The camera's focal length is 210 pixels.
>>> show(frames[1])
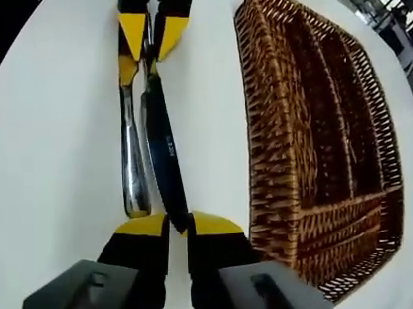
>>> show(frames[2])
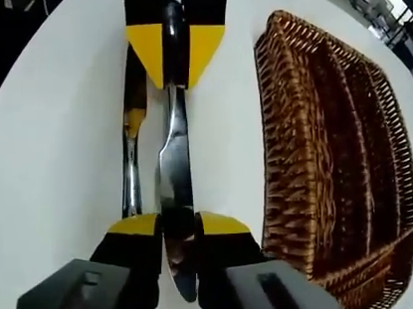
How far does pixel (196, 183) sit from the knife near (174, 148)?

about 3 cm

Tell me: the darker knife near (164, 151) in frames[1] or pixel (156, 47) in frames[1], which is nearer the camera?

the darker knife near (164, 151) in frames[1]

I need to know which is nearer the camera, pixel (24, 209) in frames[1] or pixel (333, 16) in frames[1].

pixel (24, 209) in frames[1]

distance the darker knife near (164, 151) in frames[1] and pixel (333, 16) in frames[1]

about 54 cm

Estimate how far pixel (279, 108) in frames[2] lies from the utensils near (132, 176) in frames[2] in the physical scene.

about 13 cm

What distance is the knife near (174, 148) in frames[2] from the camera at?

about 14 cm

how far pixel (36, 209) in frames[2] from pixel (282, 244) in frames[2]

about 18 cm

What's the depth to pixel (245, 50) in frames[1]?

about 21 cm

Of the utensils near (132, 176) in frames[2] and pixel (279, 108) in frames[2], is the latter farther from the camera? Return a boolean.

true

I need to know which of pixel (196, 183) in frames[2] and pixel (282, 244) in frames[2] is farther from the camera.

pixel (196, 183) in frames[2]

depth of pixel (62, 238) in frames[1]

about 12 cm

